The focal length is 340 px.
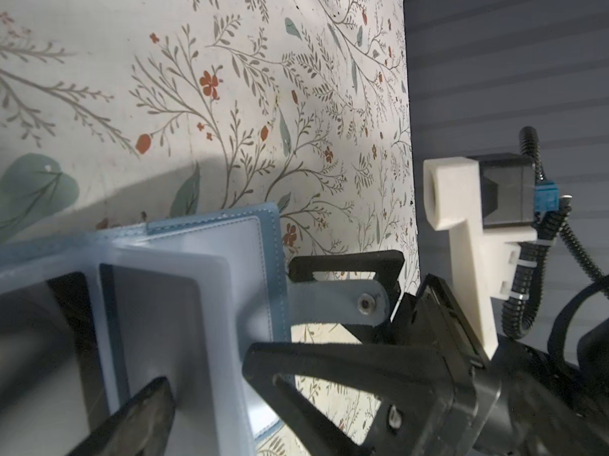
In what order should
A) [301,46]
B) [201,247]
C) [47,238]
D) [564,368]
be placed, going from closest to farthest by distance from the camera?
1. [47,238]
2. [201,247]
3. [564,368]
4. [301,46]

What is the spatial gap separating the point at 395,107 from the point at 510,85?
231mm

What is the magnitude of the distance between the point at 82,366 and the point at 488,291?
0.534ft

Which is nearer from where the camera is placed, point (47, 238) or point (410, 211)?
point (47, 238)

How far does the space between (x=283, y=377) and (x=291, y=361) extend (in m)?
0.016

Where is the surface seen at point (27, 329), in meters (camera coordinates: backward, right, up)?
(-0.106, -0.076, -0.026)

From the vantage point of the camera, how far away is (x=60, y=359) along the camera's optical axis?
0.113 m

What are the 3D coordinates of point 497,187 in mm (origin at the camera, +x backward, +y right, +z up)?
(-144, 88, 17)

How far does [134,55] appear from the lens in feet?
0.473

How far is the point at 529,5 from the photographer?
1.671 ft

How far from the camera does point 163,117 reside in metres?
0.156

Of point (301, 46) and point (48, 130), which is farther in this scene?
point (301, 46)

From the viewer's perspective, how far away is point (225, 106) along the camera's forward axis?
7.43 inches

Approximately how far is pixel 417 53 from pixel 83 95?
0.627 m

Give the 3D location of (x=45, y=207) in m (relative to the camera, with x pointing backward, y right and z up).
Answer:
(-0.120, -0.083, 0.007)

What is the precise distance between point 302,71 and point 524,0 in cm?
51.3

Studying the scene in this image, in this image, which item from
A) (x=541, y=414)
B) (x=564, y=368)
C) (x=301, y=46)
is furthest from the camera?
(x=301, y=46)

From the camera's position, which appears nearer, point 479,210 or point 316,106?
point 479,210

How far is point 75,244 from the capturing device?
118mm

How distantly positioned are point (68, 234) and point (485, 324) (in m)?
0.175

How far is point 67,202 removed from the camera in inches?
4.92

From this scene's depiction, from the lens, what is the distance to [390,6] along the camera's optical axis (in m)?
0.487

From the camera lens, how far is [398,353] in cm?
13.7
